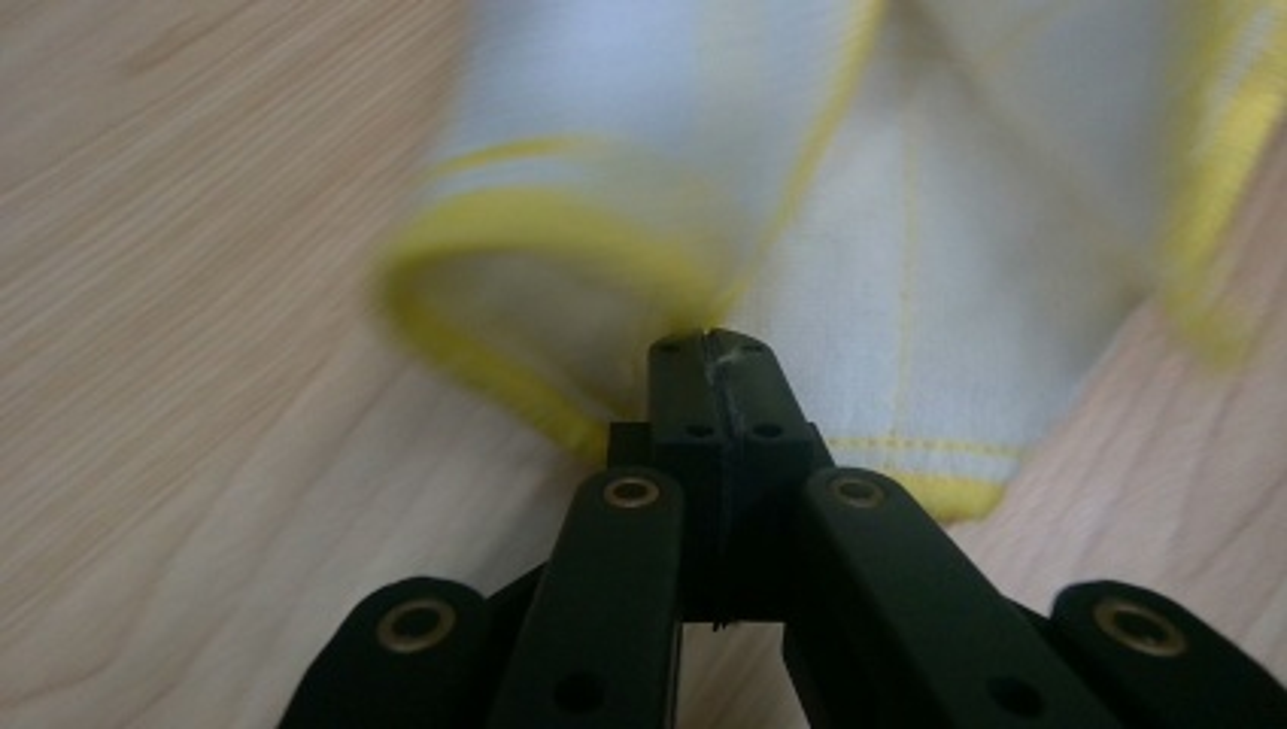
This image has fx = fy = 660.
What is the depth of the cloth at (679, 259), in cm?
12.4
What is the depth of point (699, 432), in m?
0.081
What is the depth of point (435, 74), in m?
0.146
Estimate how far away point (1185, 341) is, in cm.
11.4
